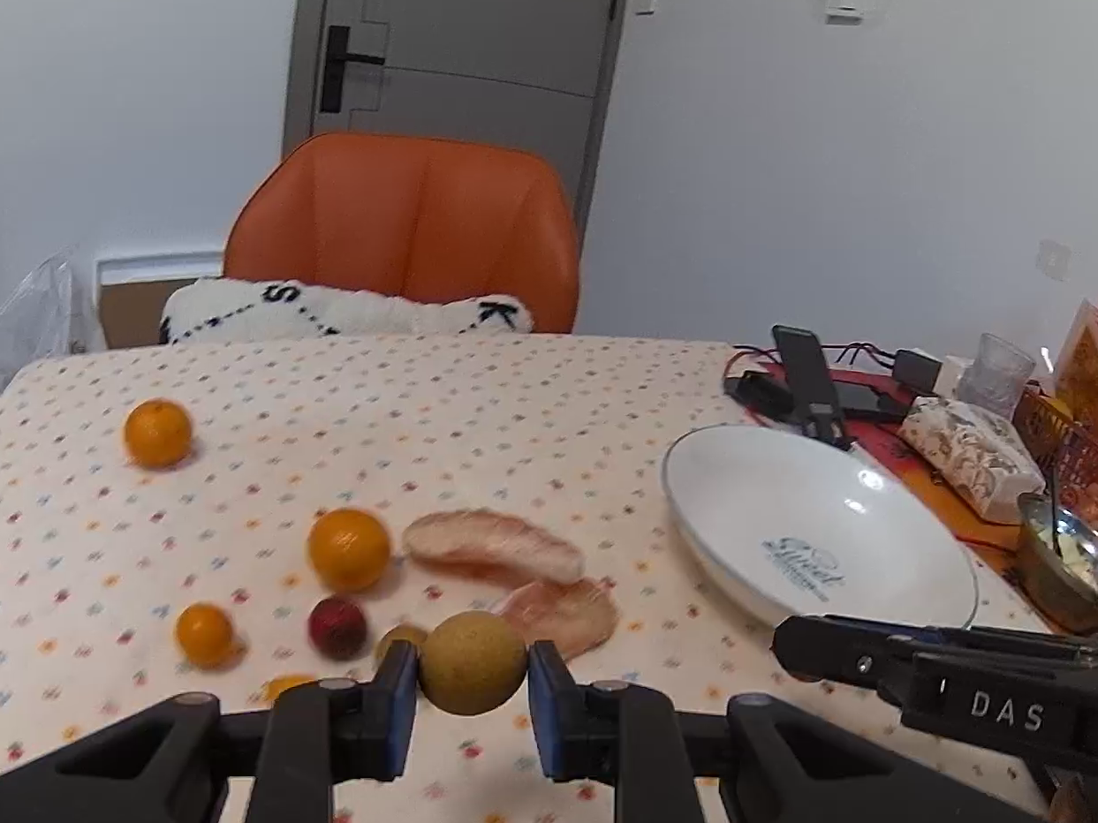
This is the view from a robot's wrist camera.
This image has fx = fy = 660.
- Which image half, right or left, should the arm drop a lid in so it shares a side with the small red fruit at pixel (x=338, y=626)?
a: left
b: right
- a
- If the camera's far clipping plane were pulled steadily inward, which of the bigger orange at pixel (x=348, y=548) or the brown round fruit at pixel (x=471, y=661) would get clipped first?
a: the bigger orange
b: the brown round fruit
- a
